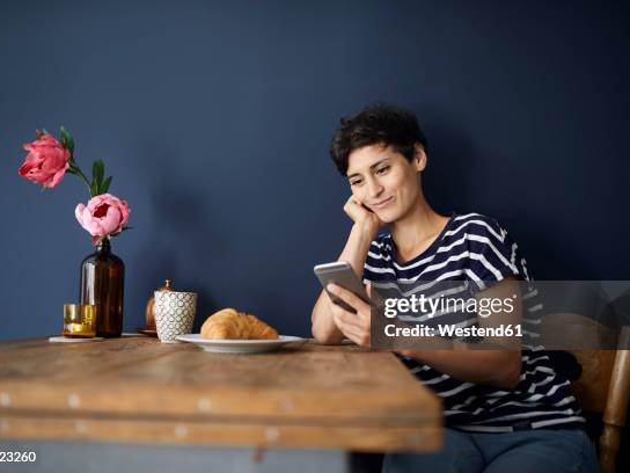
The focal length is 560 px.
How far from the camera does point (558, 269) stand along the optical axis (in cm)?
171

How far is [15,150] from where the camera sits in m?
1.84

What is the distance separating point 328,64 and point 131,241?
0.84 meters

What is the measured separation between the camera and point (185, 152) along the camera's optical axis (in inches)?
70.9

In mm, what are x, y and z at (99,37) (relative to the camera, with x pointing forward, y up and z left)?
(1849, 657, 714)

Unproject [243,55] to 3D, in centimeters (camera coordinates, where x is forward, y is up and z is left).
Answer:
(181, 58, 23)

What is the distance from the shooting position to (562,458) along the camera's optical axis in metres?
1.09

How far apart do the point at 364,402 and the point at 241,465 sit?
0.17 m

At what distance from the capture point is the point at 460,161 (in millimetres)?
1749

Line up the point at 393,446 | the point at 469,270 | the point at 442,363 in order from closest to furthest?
the point at 393,446 < the point at 442,363 < the point at 469,270

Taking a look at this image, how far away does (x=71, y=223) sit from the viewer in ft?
5.92

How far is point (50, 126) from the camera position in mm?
1828

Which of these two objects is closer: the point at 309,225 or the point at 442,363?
the point at 442,363

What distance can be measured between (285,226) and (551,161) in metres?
0.85

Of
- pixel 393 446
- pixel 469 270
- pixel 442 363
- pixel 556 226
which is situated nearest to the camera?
pixel 393 446

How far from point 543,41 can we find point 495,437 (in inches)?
48.5

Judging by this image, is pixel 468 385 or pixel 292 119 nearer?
pixel 468 385

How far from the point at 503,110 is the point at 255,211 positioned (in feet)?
2.74

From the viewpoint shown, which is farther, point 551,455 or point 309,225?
point 309,225

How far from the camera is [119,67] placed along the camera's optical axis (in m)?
1.84

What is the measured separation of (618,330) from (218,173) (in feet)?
4.14

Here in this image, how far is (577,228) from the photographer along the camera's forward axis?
172 centimetres

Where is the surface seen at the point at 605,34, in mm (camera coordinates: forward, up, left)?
(1764, 629, -903)
